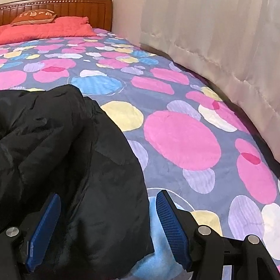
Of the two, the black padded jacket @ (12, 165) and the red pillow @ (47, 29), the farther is the red pillow.
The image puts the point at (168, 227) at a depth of 93 mm.
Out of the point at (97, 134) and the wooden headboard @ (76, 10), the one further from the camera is the wooden headboard @ (76, 10).
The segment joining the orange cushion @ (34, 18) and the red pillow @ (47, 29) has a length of 169 mm.
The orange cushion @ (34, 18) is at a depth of 989 mm.
